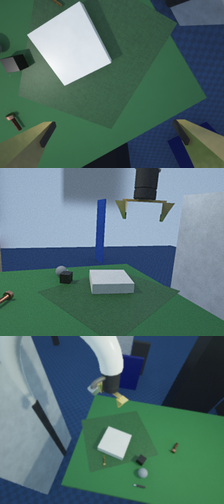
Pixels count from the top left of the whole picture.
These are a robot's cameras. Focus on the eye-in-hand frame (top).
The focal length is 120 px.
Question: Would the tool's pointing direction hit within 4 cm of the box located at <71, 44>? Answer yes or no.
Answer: no

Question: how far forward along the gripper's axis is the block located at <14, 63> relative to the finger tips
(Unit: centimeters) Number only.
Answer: 19.1

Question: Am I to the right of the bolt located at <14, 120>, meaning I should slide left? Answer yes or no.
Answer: yes

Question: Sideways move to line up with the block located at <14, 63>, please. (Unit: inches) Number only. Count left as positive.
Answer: 8.7

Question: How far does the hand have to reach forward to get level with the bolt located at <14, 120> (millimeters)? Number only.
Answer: 214

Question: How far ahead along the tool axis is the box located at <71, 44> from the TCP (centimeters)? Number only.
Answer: 18.9

